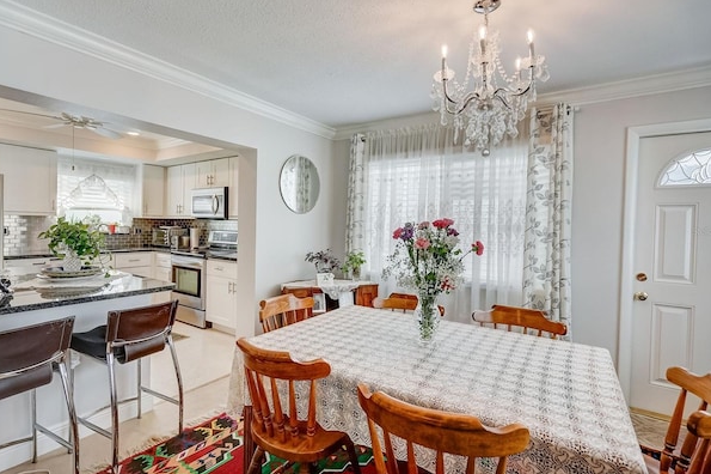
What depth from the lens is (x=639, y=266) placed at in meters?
2.83

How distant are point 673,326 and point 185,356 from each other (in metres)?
4.29

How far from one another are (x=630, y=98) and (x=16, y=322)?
432 cm

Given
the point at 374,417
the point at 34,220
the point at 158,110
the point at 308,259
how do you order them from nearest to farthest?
the point at 374,417 → the point at 158,110 → the point at 308,259 → the point at 34,220

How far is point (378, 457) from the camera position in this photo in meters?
1.17

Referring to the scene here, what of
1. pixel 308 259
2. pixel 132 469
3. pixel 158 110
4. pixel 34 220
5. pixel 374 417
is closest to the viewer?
pixel 374 417

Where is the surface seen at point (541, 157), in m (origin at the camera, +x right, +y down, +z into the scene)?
(1.56, -0.67, 3.03)

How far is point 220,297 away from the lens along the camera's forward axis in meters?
4.51

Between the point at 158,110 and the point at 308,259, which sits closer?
the point at 158,110

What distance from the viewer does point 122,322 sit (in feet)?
6.49

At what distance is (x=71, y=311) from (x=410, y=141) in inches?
122

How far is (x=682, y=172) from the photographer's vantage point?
2671 mm

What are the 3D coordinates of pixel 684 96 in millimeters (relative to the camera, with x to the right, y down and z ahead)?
(2377, -1018, 2617)

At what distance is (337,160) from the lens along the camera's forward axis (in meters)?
4.31

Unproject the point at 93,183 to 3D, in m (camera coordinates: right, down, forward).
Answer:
(-3.77, -0.77, 5.15)

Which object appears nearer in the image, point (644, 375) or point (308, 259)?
point (644, 375)

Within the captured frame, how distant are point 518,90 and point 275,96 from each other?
2.13 metres

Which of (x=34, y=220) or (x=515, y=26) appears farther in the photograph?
(x=34, y=220)

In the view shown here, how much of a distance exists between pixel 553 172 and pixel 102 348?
3380 millimetres

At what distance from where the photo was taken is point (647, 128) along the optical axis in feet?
8.96

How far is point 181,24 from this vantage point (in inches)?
80.2

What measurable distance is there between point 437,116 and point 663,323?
98.9 inches

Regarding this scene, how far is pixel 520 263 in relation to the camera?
10.3 ft
